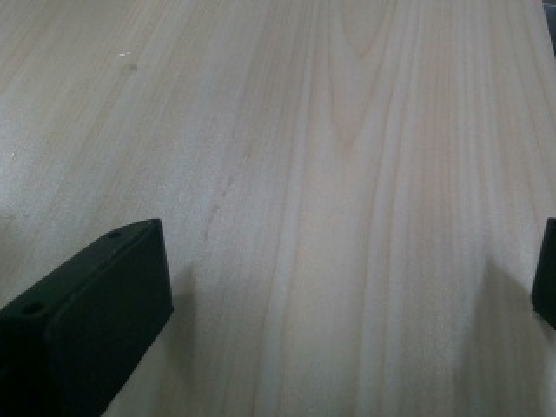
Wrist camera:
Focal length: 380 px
is pixel (131,49) further away than 0.19 metres from cam
nope

How far does pixel (297,237) lie from the point of view of this shot?
0.105 metres

Distance from camera to pixel (457,127): does it exceed 0.058 metres?
yep

